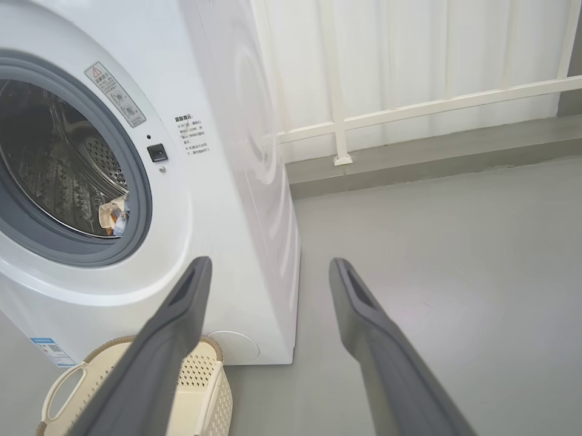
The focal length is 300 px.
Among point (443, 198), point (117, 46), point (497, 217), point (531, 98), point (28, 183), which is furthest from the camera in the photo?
point (531, 98)

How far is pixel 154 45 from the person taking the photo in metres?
0.314

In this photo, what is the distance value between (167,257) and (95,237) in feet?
0.703

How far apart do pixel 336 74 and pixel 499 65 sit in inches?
23.76

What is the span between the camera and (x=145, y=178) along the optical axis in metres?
0.413

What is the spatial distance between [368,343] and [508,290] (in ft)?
2.533

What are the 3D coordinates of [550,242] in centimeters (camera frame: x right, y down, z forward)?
(64.8, 6.3, 79.6)

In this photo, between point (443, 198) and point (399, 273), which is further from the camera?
point (443, 198)

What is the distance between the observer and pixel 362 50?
4.028 feet

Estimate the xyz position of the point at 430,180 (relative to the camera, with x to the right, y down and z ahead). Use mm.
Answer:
(530, -144, 1220)

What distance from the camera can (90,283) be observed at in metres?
0.523

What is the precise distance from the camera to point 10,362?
732 mm

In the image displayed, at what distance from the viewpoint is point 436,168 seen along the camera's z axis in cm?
121.2

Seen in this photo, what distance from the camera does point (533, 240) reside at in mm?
815

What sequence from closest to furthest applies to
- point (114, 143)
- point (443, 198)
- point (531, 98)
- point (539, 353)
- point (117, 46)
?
point (117, 46) → point (114, 143) → point (539, 353) → point (443, 198) → point (531, 98)

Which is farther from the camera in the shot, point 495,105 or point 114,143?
point 495,105

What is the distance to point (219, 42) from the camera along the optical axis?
402 millimetres

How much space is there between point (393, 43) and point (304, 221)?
74.9cm

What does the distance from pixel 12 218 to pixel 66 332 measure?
0.268 meters

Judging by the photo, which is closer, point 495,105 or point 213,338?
point 213,338

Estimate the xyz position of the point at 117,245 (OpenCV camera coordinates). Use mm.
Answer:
(-293, 45, 471)

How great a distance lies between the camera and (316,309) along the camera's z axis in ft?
2.413

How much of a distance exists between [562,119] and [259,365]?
1531mm
